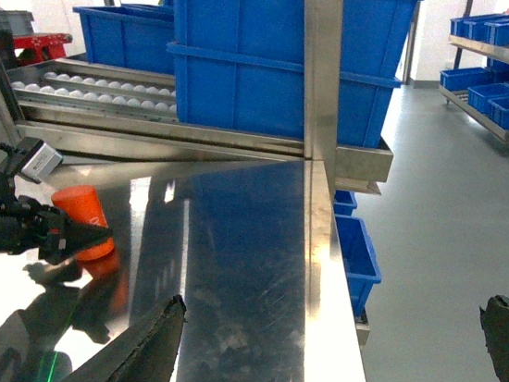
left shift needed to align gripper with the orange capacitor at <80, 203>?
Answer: Yes
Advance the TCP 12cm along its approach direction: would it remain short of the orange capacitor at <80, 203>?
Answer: Yes
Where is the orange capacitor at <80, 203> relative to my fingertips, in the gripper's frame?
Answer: Left 26.3cm, down 11.9cm, forward 29.1cm
